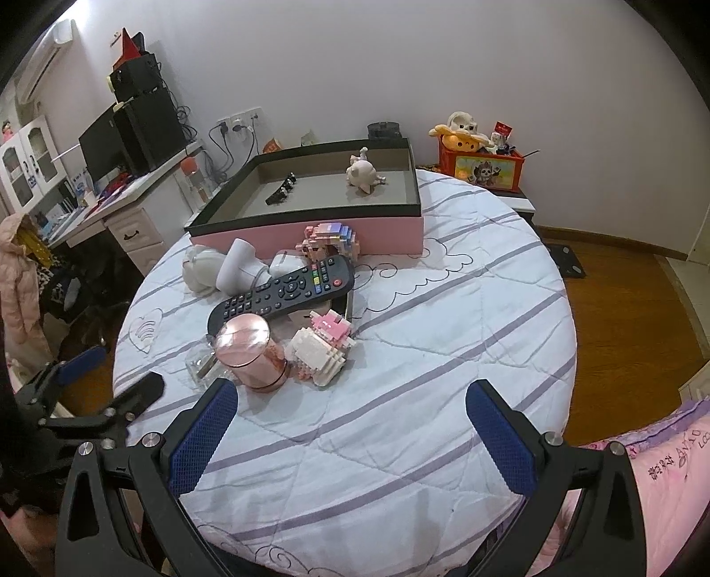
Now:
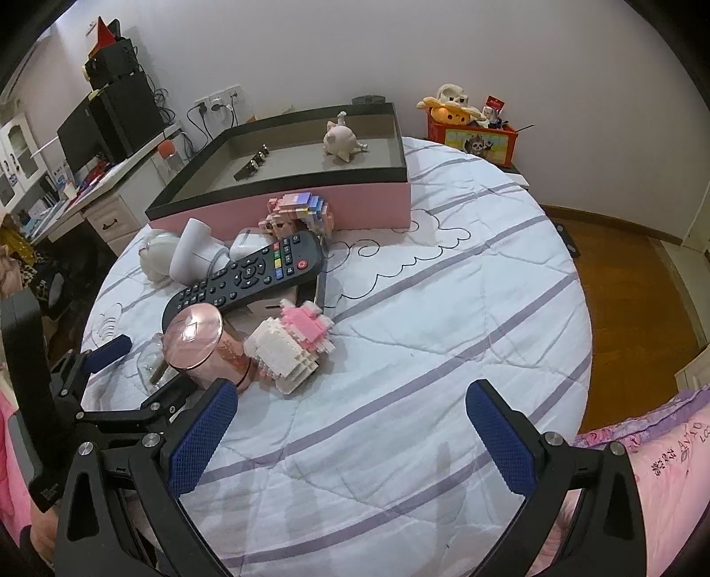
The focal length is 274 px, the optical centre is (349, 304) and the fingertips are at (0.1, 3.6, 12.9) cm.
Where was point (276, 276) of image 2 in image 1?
[315, 291]
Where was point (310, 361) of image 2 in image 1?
[338, 358]
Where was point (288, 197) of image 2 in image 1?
[322, 226]
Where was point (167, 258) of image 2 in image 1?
[212, 271]
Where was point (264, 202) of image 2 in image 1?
[302, 229]
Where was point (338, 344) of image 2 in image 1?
[363, 346]
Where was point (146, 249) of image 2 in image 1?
[191, 262]
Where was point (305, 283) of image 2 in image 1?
[337, 297]
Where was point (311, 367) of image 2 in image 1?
[339, 363]
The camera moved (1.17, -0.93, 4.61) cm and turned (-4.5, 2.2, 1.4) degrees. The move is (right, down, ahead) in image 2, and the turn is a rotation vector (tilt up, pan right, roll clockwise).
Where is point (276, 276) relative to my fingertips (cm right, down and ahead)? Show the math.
Match in image 1: (315, 291)
Lens distortion: too large to triangulate
Estimated depth: about 17.6 cm
Right of the camera: about -4.9 cm
Down from the camera: about -1.8 cm
From the fingertips = (right, down, depth) - fingertips = (-4.9, -1.8, 17.6) - (0.1, 3.6, 12.9) = (-5.0, -5.4, 4.7) cm
Between the fingers? no
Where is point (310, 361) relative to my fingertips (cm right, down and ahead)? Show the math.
Match in image 1: (338, 358)
Lens distortion: small
Corrected for the turn = (338, 358) rotated by (4.5, -2.2, -1.4) degrees = (329, 336)
Disparity in y = 336 - 361 = -25 px
Pixels from centre = 336 - 304 = 32 px
Depth = (focal length * move down - pixels from centre * move ahead) / disparity = (274 * (-0.93) - 32 * 4.61) / (-25) = (-254.82 - 147.52) / (-25) = -402.34 / (-25) = 16.1 cm
Right of the camera = (x - centre x) * depth / focal length = (310 - 349) * 16.1 / 274 = -2.3 cm
Down from the camera = (y - centre y) * depth / focal length = (361 - 304) * 16.1 / 274 = 3.3 cm
From the fingertips = (right, down, depth) - fingertips = (-2.3, 3.3, 16.1) - (0.1, 3.6, 12.9) = (-2.4, -0.3, 3.2) cm
Between the fingers? no
